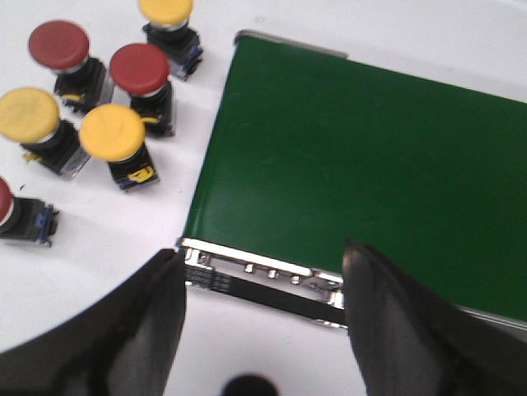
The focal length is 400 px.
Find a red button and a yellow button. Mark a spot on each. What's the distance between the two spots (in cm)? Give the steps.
Red button: at (59, 44), depth ≈ 26.5 cm
Yellow button: at (30, 119), depth ≈ 24.6 cm
Gap across the image ≈ 5.2 cm
Depth gap = 26.5 - 24.6 = 1.9 cm
Distance = √(gap across the image² + depth gap²) = √(5.2² + 1.9²) = 5.5 cm
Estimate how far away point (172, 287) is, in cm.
10.6
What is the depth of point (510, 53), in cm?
38.9
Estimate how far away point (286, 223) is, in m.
0.24
